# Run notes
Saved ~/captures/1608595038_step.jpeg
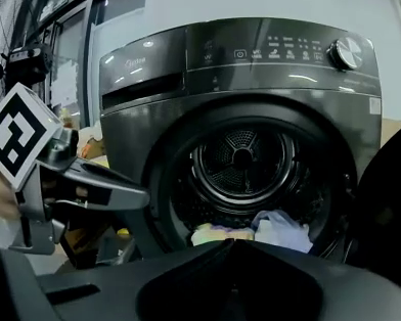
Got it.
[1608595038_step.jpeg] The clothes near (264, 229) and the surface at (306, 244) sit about 4.5 inches from each other.
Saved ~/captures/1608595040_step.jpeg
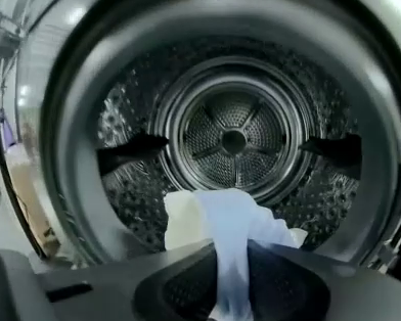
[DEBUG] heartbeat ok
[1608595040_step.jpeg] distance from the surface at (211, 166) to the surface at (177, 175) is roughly 5.3 inches
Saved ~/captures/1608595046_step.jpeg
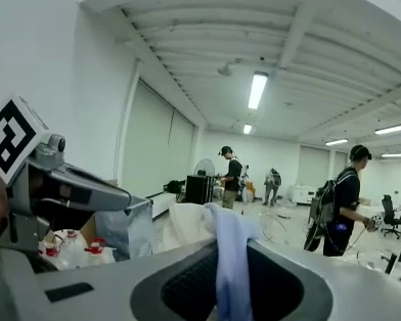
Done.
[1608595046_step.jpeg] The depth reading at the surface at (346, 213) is 35.8 inches.
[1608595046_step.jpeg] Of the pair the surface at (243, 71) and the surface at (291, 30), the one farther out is the surface at (243, 71).
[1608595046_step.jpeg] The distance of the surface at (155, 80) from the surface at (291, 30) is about 87.5 inches.
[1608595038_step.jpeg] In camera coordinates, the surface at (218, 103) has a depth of 9.6 inches.
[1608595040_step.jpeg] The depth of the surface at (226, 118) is 21.3 inches.
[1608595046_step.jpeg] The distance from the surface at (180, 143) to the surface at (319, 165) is 185.7 inches.
